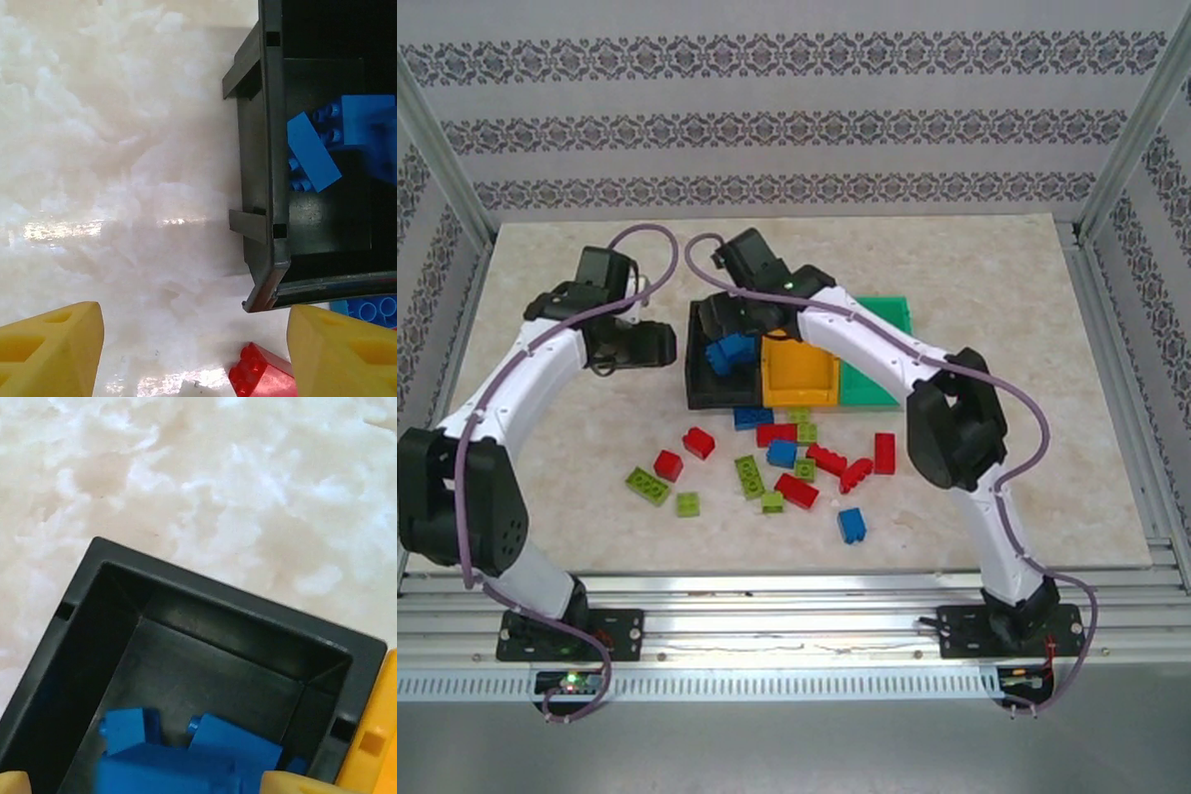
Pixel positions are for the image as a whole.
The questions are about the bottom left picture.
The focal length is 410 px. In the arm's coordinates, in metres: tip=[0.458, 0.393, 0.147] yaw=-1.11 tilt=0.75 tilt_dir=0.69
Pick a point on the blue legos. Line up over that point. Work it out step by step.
Blue legos: pixel (235, 748)
Spot straight below the gripper: (170, 780)
Gap right in the picture: about 0.023 m
Gap up in the picture: about 0.010 m
Picture right, in the arm's axes = (cos(yaw), sin(yaw)) = (cos(-1.11), sin(-1.11)) = (0.445, -0.896)
Picture up, in the arm's axes = (-sin(yaw), cos(yaw)) = (0.896, 0.445)
Move = gap right * picture right + gap up * picture up = 0.023 * (0.445, -0.896) + 0.010 * (0.896, 0.445) = (0.019, -0.016) m
New position = tip + move = (0.458, 0.393) + (0.019, -0.016) = (0.477, 0.377) m
Distance to move = sqrt(0.019^2 + (-0.016)^2) = 0.025 m
Already lined up (within 0.02 m)? 0.025 >= 0.02, so no
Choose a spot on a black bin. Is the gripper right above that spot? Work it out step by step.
Black bin: pixel (56, 661)
Spot straight below the gripper: (170, 780)
Gap right in the picture: about -0.047 m
Gap up in the picture: about 0.045 m
Picture right, in the arm's axes = (cos(yaw), sin(yaw)) = (cos(-1.11), sin(-1.11)) = (0.445, -0.896)
Picture up, in the arm's axes = (-sin(yaw), cos(yaw)) = (0.896, 0.445)
Move = gap right * picture right + gap up * picture up = -0.047 * (0.445, -0.896) + 0.045 * (0.896, 0.445) = (0.019, 0.062) m
New position = tip + move = (0.458, 0.393) + (0.019, 0.062) = (0.477, 0.455) m
Distance to move = sqrt(0.019^2 + 0.062^2) = 0.065 m
Lined up (within 0.02 m)? 0.065 >= 0.02, so no
